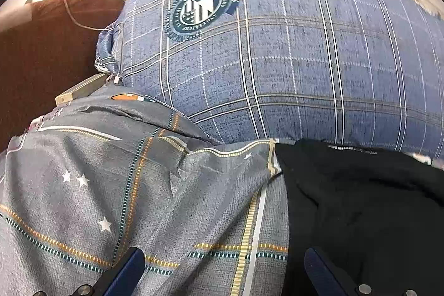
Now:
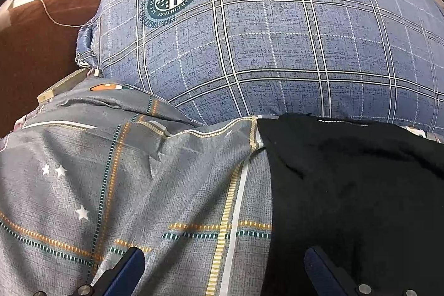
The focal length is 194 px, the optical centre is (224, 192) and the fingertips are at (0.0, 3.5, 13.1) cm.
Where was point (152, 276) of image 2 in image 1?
[176, 290]
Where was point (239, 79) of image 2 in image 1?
[260, 102]
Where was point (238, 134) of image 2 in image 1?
[258, 158]
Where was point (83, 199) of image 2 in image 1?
[105, 211]
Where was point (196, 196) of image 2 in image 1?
[222, 219]
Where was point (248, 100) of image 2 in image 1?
[266, 122]
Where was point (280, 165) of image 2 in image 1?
[296, 191]
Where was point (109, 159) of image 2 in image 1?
[131, 172]
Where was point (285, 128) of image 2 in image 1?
[301, 154]
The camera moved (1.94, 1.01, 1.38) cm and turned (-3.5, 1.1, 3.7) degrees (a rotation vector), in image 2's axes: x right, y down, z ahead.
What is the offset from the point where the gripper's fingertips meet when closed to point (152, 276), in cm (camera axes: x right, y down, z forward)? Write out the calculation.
In image 1: (176, 290)
Lens distortion: too large to triangulate
Estimated depth ≈ 13.8 cm
Right of the camera ≈ -5.9 cm
Down from the camera ≈ 6.8 cm
From the fingertips = (right, down, depth) − fingertips = (-5.9, 6.8, 13.8) − (0.0, 3.5, 13.1) = (-5.9, 3.3, 0.7) cm
If I closed now, would that point be between the fingertips? no
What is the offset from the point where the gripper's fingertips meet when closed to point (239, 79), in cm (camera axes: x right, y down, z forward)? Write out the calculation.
In image 1: (260, 102)
Lens distortion: noticeable, but triangulation still works here
With the camera's turn undone = (260, 102) rotated by (3.5, -1.1, -3.7) degrees = (251, 85)
Disparity in x = 251 − 239 = 12 px
Pixels from centre = 251 − 224 = 27 px
Depth = (focal length × move right − pixels from centre × move ahead) ÷ disparity = (194 × 1.94 − 27 × 1.38) ÷ 12 = (376.36 − 37.26) ÷ 12 = 339.1 ÷ 12 = 28.3 cm
Right of the camera ≈ 2.5 cm
Down from the camera ≈ -18.6 cm
From the fingertips = (right, down, depth) − fingertips = (2.5, -18.6, 28.3) − (0.0, 3.5, 13.1) = (2.5, -22.1, 15.2) cm
If I closed now, would that point be between the fingertips? no
